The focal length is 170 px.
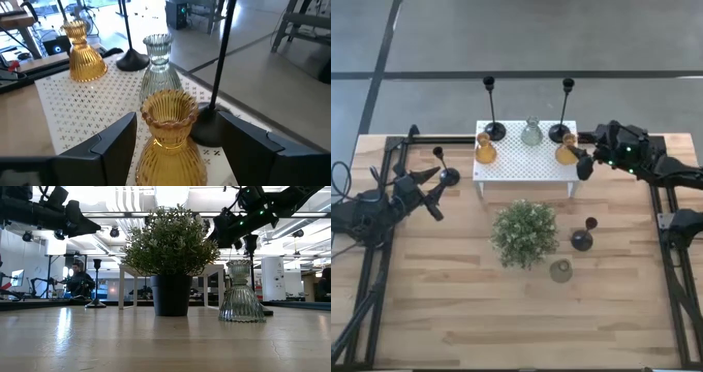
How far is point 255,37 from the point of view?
2.970 m

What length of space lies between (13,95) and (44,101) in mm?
356

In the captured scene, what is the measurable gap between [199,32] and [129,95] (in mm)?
3368

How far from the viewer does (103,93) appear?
10.70 inches

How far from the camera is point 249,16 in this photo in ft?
12.761

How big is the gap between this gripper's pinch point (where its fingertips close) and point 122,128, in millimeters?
43

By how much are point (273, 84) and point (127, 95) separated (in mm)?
2085

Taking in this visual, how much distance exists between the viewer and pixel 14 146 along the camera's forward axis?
0.360m

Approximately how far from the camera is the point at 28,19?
1136mm

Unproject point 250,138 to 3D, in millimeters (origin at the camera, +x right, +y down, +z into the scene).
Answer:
(37, 20, 73)

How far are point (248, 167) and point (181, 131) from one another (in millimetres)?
41

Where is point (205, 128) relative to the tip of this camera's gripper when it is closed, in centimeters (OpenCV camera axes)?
(3.4, 2.1, 8.0)

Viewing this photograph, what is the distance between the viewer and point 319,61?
7.349ft

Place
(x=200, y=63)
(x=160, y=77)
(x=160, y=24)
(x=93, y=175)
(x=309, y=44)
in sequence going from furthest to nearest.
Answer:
(x=160, y=24) → (x=309, y=44) → (x=200, y=63) → (x=160, y=77) → (x=93, y=175)

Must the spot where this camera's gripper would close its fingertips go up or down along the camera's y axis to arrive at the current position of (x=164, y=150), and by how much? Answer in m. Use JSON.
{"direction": "down", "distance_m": 0.022}

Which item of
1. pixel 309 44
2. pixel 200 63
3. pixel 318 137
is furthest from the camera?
pixel 309 44

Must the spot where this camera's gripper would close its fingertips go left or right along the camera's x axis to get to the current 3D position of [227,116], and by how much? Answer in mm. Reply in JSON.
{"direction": "right", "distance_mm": 25}

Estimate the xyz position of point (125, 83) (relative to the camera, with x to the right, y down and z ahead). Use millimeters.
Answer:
(-69, -18, 291)

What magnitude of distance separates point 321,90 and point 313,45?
1272 mm

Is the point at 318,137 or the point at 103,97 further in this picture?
the point at 318,137

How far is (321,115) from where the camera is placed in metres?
1.503

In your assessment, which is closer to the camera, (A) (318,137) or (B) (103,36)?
(A) (318,137)

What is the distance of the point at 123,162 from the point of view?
0.079m

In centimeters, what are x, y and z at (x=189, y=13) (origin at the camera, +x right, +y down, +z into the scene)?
(52.0, -169.4, 358.7)

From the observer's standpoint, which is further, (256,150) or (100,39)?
(100,39)

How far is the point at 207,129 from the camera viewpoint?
18.8 cm

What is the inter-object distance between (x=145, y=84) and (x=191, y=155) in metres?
0.142
